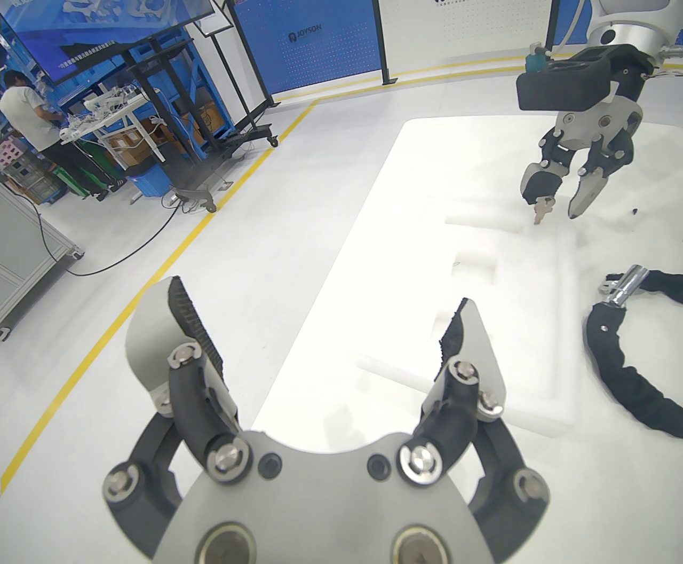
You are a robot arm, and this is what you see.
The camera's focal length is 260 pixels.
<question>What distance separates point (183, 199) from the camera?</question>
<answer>Maybe 2.209 m.</answer>
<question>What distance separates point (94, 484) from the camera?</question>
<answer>Maybe 0.917 m.</answer>
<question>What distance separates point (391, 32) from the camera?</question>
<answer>Maybe 2.307 m.</answer>
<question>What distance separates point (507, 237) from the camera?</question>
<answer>Maybe 0.334 m.</answer>
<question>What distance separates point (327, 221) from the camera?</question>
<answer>Maybe 1.490 m.</answer>
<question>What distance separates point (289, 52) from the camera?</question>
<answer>Maybe 2.760 m.</answer>
